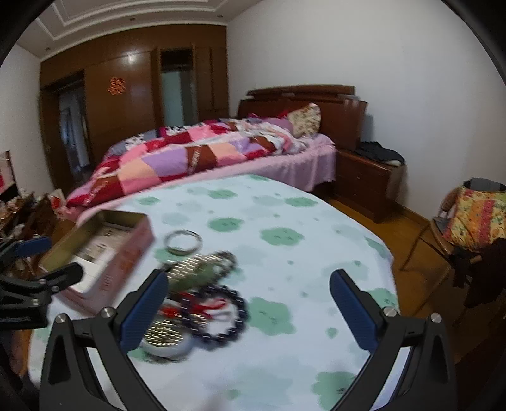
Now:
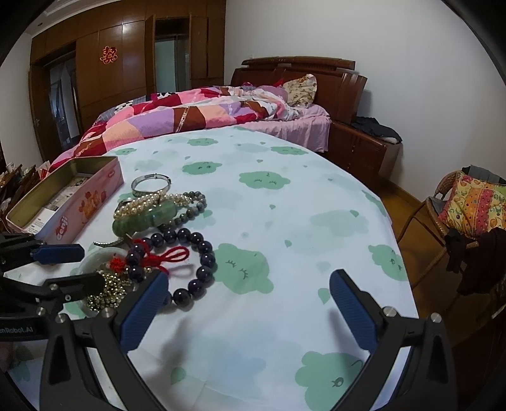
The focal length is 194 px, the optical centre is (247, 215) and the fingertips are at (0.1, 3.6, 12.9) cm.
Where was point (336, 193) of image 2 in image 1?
[343, 245]
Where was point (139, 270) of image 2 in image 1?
[189, 317]
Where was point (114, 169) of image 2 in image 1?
[146, 228]
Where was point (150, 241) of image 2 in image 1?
[194, 294]
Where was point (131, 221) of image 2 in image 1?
[180, 284]
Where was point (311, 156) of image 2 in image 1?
[321, 207]
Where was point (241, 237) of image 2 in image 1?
[268, 291]
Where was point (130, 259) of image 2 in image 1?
[181, 310]
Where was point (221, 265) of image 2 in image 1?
[254, 315]
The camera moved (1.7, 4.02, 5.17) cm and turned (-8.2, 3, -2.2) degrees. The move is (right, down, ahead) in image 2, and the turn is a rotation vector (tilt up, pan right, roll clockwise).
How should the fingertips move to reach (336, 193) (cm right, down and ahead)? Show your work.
Same point in image 1: (343, 245)
Lens distortion: too large to triangulate
Estimated depth ~ 23.4 cm
Right of the camera ~ 11.8 cm
Down from the camera ~ -2.9 cm
Offset = (right, down, depth) - fingertips = (11.8, -2.9, 23.4) - (0.1, 3.6, 12.9) = (11.7, -6.5, 10.5) cm
Between the fingers? no
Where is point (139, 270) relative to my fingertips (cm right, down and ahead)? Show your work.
Same point in image 1: (189, 317)
Lens distortion: too large to triangulate
Estimated depth ~ 13.0 cm
Right of the camera ~ -8.4 cm
Down from the camera ~ 4.2 cm
Offset = (right, down, depth) - fingertips = (-8.4, 4.2, 13.0) - (0.1, 3.6, 12.9) = (-8.5, 0.6, 0.1) cm
Between the fingers? no
